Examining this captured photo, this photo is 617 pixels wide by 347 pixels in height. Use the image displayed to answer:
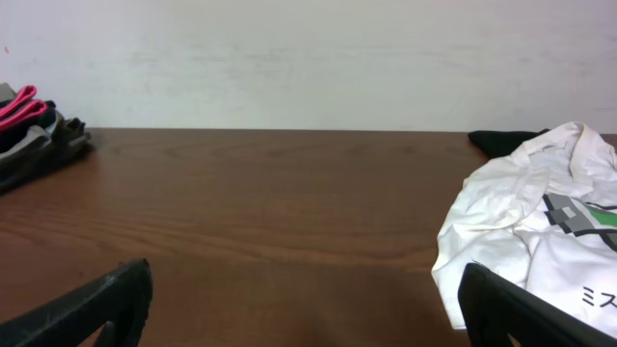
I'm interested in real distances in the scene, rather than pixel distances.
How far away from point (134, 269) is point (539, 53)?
25.19 inches

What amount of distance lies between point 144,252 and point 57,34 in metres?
0.523

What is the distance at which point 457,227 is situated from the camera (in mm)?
347

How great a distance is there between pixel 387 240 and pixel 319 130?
326mm

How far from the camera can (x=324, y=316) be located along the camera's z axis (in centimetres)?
27.2

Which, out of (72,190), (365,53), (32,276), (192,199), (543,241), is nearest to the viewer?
(543,241)

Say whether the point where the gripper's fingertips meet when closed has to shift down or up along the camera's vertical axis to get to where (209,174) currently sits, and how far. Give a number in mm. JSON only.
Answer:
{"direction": "up", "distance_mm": 31}

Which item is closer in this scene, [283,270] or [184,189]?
[283,270]

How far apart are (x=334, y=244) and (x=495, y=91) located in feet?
1.386

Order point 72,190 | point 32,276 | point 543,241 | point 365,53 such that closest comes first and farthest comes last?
point 543,241, point 32,276, point 72,190, point 365,53

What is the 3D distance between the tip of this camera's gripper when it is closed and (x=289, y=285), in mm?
222

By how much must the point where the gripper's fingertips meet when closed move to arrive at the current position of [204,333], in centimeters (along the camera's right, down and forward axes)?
(-8.5, 10.2, 16.9)

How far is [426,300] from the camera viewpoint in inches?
11.07

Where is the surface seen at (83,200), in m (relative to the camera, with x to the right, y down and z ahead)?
(-0.319, 0.040, 0.445)

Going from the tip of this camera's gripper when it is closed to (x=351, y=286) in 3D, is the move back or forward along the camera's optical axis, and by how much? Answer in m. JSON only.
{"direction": "forward", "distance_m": 0.204}

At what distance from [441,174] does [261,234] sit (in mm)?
279

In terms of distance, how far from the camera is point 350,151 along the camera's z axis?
1.778 ft

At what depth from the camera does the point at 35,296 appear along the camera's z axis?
0.993 feet

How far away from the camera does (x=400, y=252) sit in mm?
334

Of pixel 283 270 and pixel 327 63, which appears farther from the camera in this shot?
pixel 327 63

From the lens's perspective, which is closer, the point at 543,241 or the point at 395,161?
the point at 543,241

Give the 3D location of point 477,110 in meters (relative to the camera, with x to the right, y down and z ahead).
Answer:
(0.313, -0.113, 0.566)

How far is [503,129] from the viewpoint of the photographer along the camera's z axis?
577mm

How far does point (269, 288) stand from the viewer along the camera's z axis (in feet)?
0.985

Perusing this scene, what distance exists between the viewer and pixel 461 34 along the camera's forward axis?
50.7cm

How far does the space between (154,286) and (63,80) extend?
1.891 feet

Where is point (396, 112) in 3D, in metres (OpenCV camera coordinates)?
(0.171, -0.113, 0.588)
